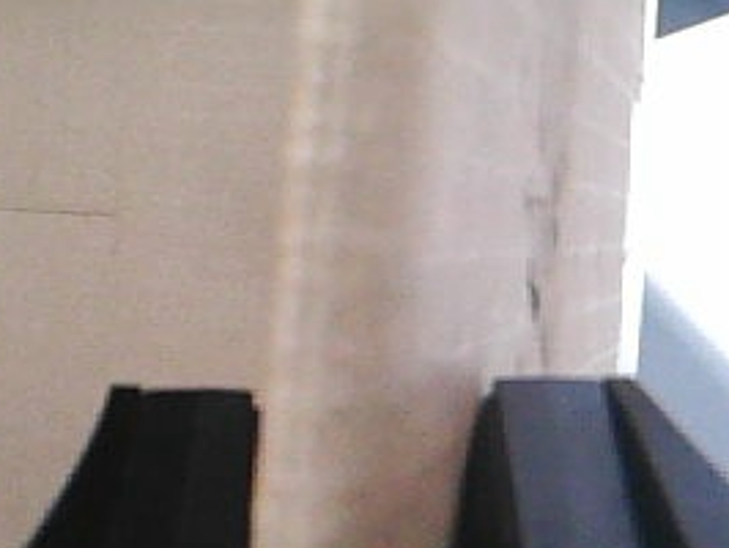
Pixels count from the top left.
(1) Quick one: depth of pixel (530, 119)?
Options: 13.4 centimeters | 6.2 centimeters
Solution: 13.4 centimeters
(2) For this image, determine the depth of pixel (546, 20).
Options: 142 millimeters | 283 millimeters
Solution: 142 millimeters
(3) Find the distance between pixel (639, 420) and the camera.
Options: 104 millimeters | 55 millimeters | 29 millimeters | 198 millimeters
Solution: 104 millimeters
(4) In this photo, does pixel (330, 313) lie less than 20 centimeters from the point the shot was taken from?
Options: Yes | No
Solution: Yes
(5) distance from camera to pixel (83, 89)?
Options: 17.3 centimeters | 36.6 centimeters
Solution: 36.6 centimeters
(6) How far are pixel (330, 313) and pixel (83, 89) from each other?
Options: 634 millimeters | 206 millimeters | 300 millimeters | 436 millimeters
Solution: 300 millimeters
